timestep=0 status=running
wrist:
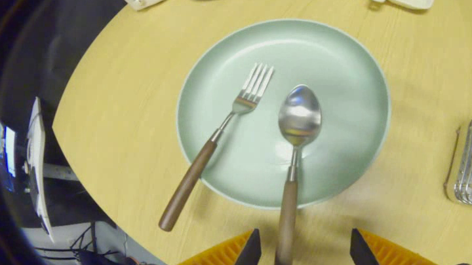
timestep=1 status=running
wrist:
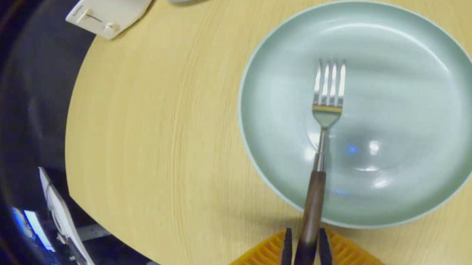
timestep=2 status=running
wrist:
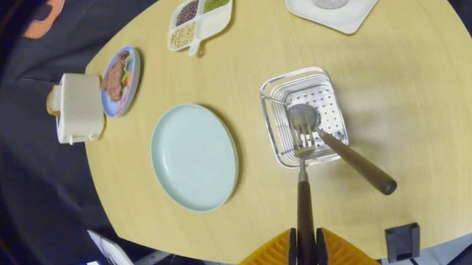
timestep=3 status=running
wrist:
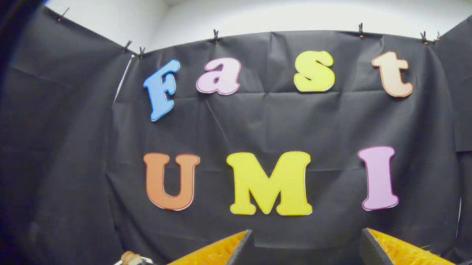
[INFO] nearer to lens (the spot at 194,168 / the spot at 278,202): The spot at 278,202
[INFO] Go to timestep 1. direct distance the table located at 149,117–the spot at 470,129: 0.332 meters
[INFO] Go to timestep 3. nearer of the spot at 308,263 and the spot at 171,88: The spot at 308,263
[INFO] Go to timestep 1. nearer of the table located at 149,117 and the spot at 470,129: The spot at 470,129
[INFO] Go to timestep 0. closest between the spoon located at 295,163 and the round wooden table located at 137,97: The spoon
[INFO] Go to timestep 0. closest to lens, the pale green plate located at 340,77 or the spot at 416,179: The spot at 416,179
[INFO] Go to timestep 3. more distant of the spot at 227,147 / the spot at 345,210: The spot at 227,147
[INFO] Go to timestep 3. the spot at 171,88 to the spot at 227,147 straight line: 0.486 meters
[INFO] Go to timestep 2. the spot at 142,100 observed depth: 0.476 meters
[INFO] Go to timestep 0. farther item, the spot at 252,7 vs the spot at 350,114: The spot at 252,7
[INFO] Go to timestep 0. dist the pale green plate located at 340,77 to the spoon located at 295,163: 0.104 meters
